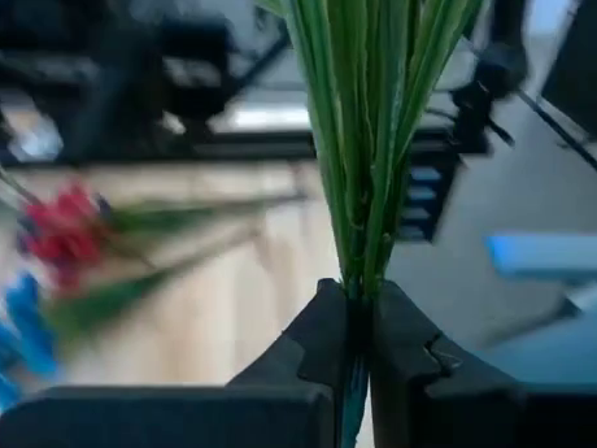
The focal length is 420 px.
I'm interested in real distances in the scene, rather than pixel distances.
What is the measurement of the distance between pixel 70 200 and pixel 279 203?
251 millimetres

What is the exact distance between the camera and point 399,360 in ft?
0.22

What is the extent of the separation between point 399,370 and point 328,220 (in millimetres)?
488

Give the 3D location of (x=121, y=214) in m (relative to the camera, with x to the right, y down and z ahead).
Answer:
(-0.224, -0.011, 0.537)

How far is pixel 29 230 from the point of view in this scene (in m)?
0.49

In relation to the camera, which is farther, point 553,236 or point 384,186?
point 553,236

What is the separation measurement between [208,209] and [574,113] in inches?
101.29

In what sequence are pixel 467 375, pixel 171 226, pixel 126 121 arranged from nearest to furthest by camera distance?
1. pixel 467 375
2. pixel 126 121
3. pixel 171 226

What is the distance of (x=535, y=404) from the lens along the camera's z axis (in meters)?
0.03

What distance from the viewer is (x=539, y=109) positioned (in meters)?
2.64

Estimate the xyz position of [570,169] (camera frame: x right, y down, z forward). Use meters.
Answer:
(1.428, -0.286, 2.147)

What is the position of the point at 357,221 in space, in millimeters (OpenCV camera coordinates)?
(13, -1, 94)

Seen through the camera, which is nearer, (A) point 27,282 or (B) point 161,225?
(A) point 27,282

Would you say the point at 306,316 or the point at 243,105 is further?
the point at 243,105

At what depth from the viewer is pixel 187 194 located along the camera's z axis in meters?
0.58

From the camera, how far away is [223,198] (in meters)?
0.58

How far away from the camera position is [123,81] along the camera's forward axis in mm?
210

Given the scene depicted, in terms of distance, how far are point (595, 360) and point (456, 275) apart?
39.45 inches

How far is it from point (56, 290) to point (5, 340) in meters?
0.09

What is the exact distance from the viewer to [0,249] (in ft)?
1.61

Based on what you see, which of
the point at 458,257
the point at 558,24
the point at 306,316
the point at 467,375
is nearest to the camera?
the point at 467,375

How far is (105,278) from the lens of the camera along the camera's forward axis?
18.28 inches

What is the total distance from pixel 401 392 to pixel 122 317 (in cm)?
41.9
